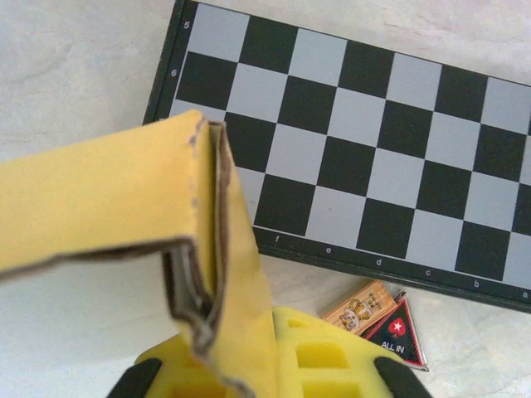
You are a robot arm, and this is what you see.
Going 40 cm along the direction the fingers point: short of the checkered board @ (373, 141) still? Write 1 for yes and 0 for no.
0
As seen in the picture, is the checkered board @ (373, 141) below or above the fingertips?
In the picture, the checkered board @ (373, 141) is above the fingertips.
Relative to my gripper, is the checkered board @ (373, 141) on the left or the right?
Right, as far as I can tell.
